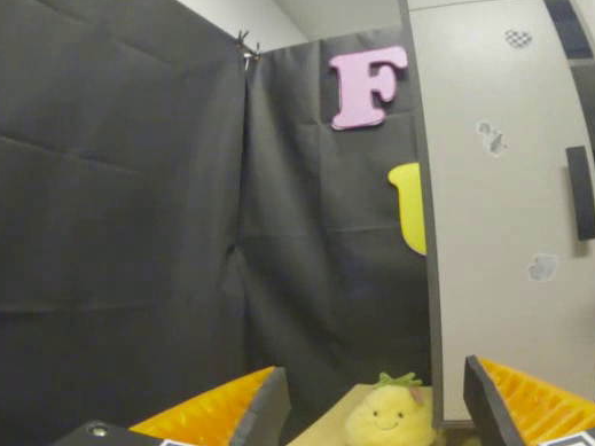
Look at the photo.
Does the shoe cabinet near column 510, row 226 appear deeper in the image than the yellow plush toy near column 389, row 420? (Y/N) N
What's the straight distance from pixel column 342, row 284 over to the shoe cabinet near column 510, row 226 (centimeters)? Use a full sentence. The segment joining pixel column 342, row 284 and the shoe cabinet near column 510, row 226 has a length of 74.6 centimetres.
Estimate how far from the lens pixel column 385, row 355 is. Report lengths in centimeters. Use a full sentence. The z-distance from the camera to pixel column 385, row 355 is 112.4 centimetres.
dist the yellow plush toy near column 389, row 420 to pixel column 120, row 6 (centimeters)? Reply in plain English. Straight-line distance, the yellow plush toy near column 389, row 420 to pixel column 120, row 6: 133.4 centimetres.
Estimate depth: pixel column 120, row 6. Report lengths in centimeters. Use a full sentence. The scene depth at pixel column 120, row 6 is 80.4 centimetres.
